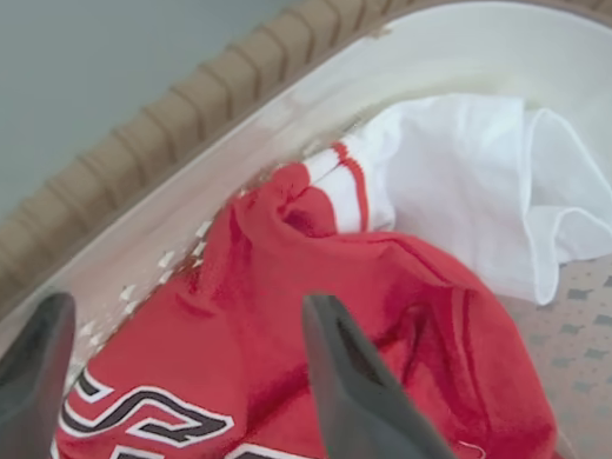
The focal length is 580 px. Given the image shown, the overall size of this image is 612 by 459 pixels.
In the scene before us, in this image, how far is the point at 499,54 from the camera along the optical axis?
6.07 inches

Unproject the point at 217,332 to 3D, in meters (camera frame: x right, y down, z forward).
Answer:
(-0.026, 0.031, 0.171)

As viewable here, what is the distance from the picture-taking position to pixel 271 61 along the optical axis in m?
0.109

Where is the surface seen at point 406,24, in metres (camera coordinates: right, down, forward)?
(0.021, -0.044, 0.135)

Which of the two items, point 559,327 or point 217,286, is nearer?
point 217,286

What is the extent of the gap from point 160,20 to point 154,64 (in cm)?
2.3

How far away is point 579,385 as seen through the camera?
8.50 inches

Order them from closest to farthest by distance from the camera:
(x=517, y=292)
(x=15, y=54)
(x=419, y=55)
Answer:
(x=419, y=55) → (x=517, y=292) → (x=15, y=54)

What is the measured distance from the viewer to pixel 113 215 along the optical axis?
0.336ft

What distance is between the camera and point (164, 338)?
0.165 metres

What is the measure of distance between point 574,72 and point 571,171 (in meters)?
0.026

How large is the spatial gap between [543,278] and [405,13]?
9.0 cm

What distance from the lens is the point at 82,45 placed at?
0.253 meters

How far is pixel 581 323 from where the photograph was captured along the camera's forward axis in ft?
0.670

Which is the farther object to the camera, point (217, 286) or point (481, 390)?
point (481, 390)

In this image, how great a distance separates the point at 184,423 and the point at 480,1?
0.134 metres

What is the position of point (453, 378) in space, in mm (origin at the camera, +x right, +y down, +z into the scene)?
(50, 51, 203)

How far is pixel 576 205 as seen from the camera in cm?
17.3

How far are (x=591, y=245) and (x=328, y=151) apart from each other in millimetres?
82

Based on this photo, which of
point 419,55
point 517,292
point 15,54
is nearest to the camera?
point 419,55

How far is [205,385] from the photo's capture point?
16.9 cm

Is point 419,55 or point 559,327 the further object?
point 559,327

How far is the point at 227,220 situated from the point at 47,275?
68mm
